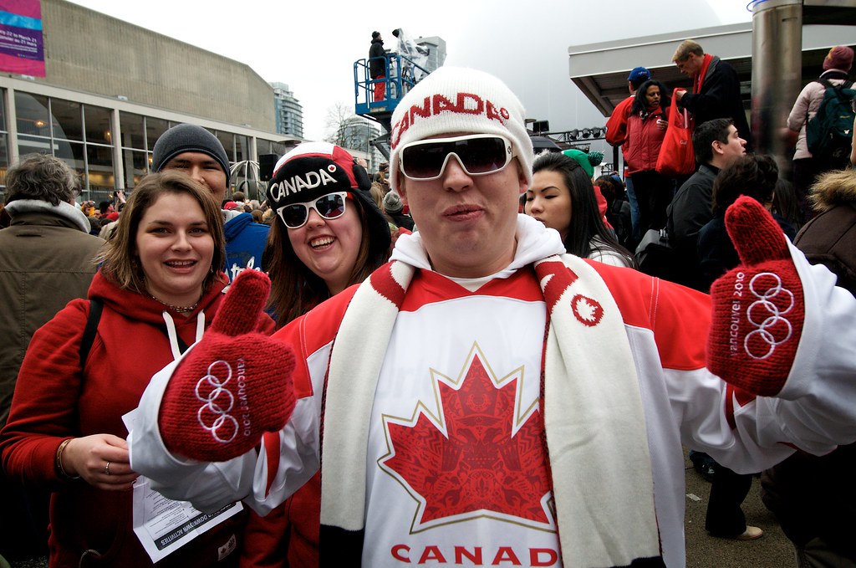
estimated depth of the hood of hoodie near 523,254: 877 mm
the eyeglasses near 461,150 depth from viewpoint: 833 mm
the red knit mitten near 755,306-the dark sunglasses lens near 481,154 closer to camera: The red knit mitten
camera depth of point 310,212: 1233 mm
point 399,403 distance to camera: 805 mm
